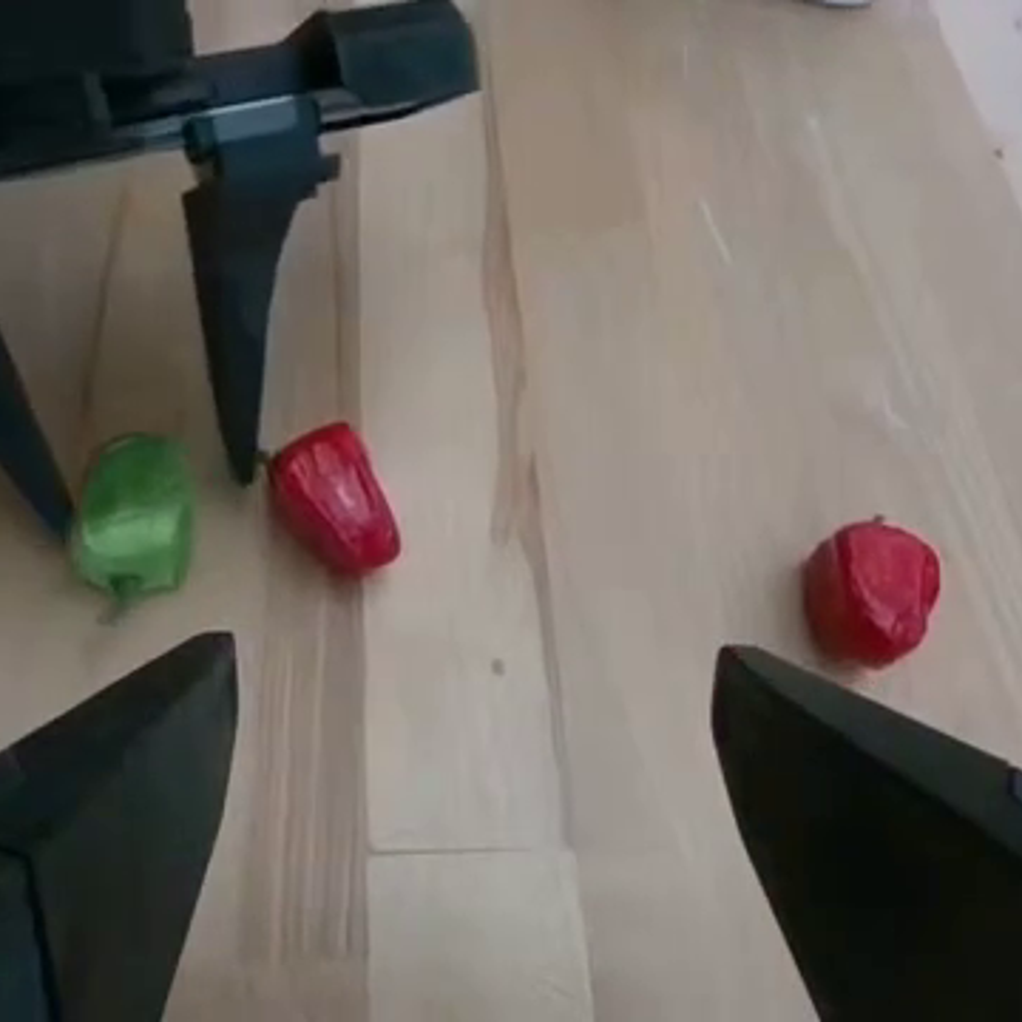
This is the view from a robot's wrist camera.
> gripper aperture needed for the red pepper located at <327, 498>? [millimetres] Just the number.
23
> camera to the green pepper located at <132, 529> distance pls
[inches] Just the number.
8.3
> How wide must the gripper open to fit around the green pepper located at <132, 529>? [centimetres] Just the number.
2.6
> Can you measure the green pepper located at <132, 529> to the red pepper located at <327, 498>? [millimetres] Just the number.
46
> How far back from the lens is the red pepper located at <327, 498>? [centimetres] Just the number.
21.6
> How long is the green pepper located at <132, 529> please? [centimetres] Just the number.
3.9
